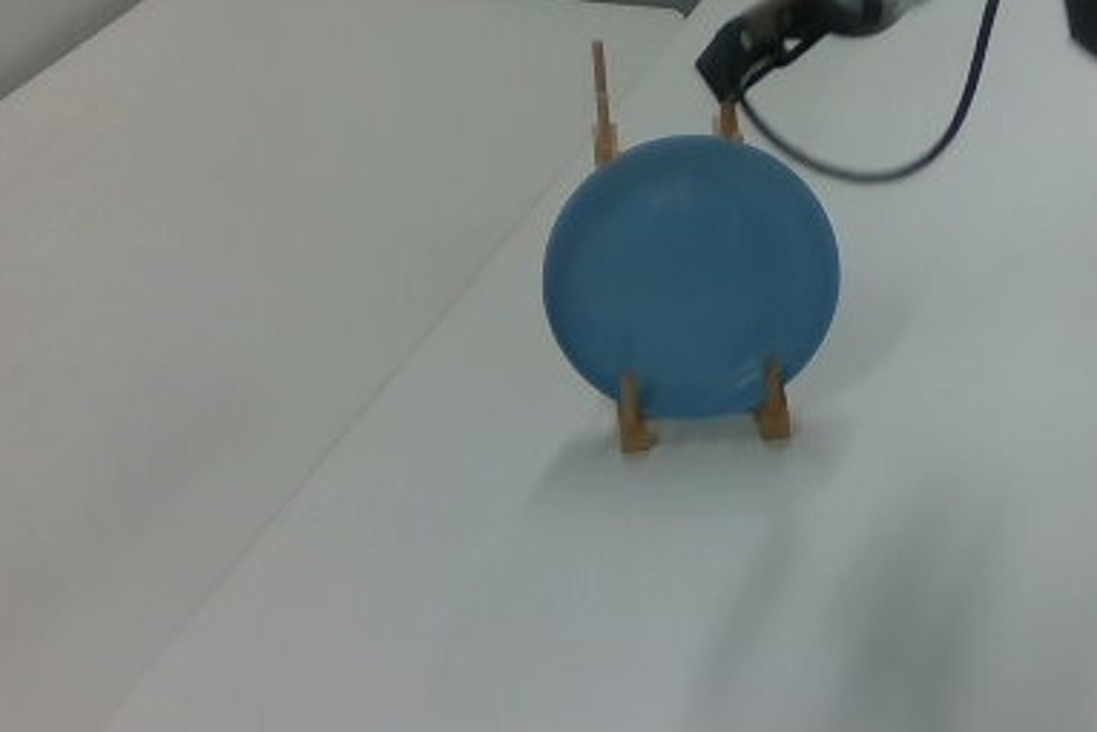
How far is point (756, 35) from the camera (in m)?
0.936
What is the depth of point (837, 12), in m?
0.902
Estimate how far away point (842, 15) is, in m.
0.903
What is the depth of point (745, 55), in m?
0.937
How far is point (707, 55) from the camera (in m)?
0.968
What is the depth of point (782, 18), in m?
0.943
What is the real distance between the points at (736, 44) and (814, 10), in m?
0.049
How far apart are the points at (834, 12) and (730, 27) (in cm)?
6.1
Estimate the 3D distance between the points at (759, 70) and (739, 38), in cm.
5.0
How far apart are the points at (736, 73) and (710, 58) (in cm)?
2.6
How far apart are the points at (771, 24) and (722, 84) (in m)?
0.048
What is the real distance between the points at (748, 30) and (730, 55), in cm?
2.4
